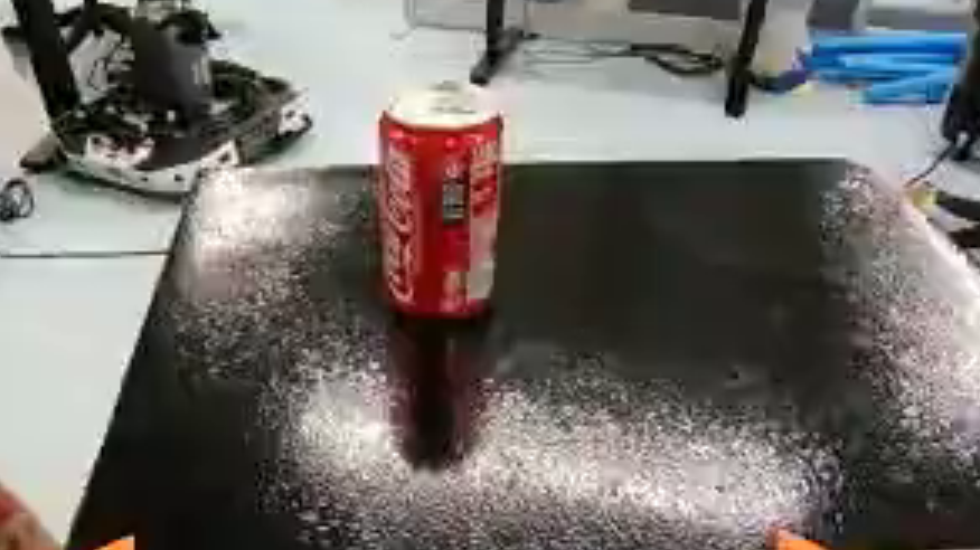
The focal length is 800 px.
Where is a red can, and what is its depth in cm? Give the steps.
Position in the image: (441, 135)
Endpoints: (439, 88), (439, 316)
Span in the image = 316 - 88 = 228 px
Physical span: about 10.7 cm
Distance = focal length * physical span / span in the image = 800 * 10.7 / 228 = 37.5 cm
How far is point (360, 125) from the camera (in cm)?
250.7
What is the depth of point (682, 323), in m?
0.414
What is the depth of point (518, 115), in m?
2.605
